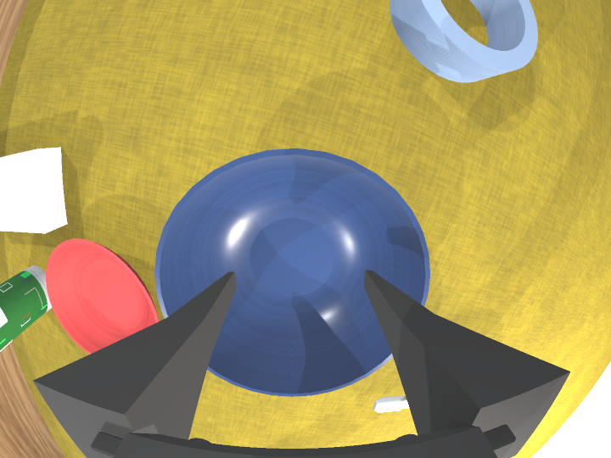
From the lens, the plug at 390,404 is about 244 millimetres away.
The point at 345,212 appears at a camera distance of 183 millimetres.
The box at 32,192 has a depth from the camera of 148 millimetres.
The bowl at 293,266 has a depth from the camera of 202 millimetres.
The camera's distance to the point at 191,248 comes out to 164 millimetres.
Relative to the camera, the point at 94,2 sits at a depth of 137 millimetres.
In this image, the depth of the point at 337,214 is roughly 187 millimetres.
